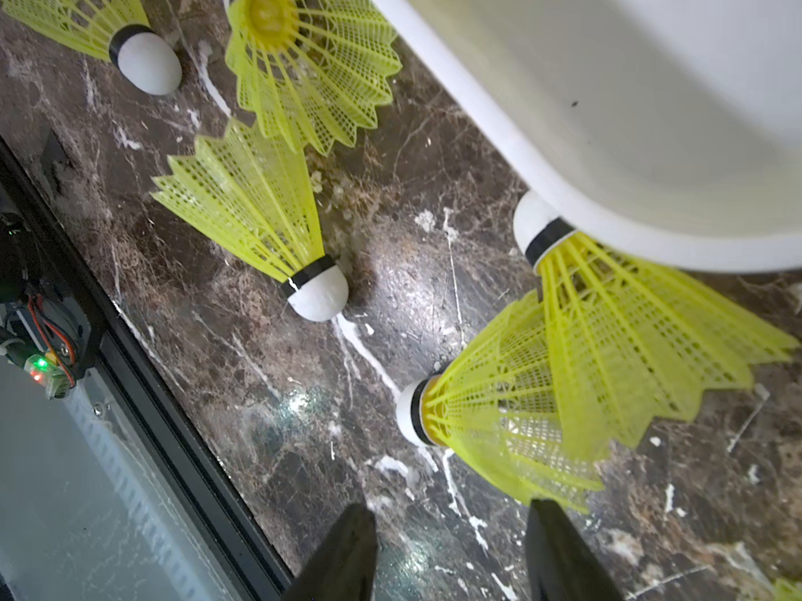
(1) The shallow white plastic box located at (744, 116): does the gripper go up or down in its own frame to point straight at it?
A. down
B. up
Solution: B. up
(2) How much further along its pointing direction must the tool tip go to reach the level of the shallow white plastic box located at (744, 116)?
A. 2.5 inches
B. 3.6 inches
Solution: A. 2.5 inches
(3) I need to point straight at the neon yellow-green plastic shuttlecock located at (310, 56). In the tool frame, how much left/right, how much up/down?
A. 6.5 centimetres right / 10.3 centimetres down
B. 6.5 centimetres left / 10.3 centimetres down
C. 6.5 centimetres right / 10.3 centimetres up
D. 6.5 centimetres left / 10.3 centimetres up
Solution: D. 6.5 centimetres left / 10.3 centimetres up
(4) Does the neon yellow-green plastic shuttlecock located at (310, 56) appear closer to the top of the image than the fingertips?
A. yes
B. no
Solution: A. yes
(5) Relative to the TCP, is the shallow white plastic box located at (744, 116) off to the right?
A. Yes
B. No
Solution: A. Yes
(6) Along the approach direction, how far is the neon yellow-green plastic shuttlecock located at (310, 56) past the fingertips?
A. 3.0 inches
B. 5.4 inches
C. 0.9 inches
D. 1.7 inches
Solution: B. 5.4 inches
